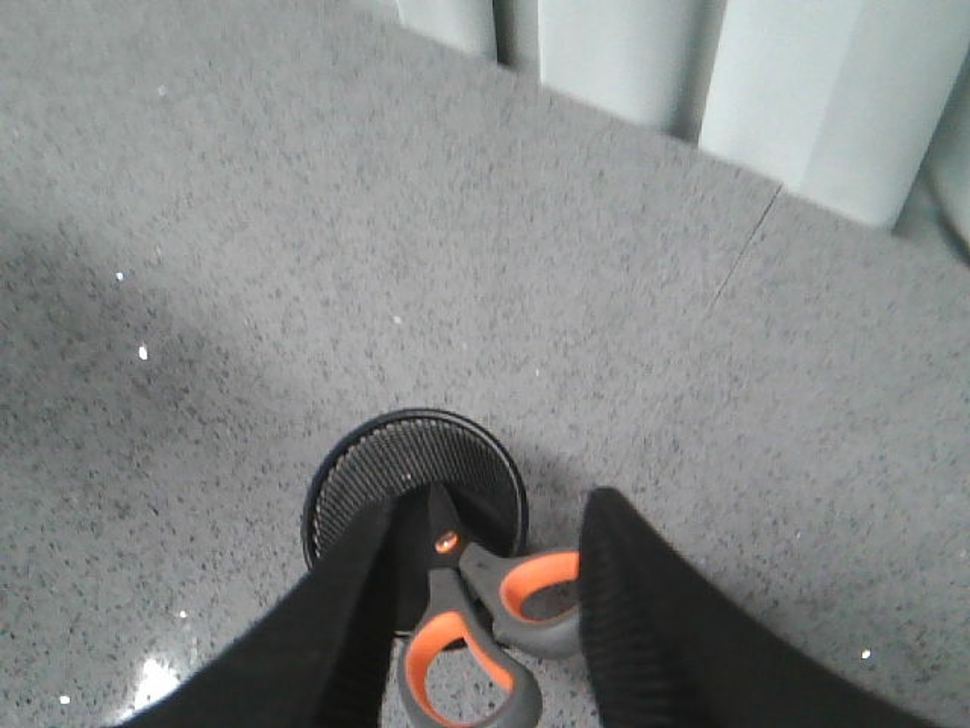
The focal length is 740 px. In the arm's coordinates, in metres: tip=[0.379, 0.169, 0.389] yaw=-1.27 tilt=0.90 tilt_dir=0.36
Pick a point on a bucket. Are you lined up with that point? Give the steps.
Bucket: at (350, 493)
Going straight down, the gripper lands at: (527, 659)
Offset right in the image ≈ -0.074 m
Offset up in the image ≈ 0.078 m
Image right, in the arm's axes = (cos(yaw), sin(yaw)) = (cos(-1.27), sin(-1.27)) = (0.296, -0.955)
Image up, in the arm's axes = (-sin(yaw), cos(yaw)) = (0.955, 0.296)
Move = offset right * image right + offset up * image up = -0.074 * (0.296, -0.955) + 0.078 * (0.955, 0.296) = (0.053, 0.094) m
Goal = tip + move = (0.379, 0.169) + (0.053, 0.094) = (0.432, 0.263) m
Length of the move = sqrt(0.053^2 + 0.094^2) = 0.108 m
Lined up (within 0.02 m)? 0.108 >= 0.02, so no
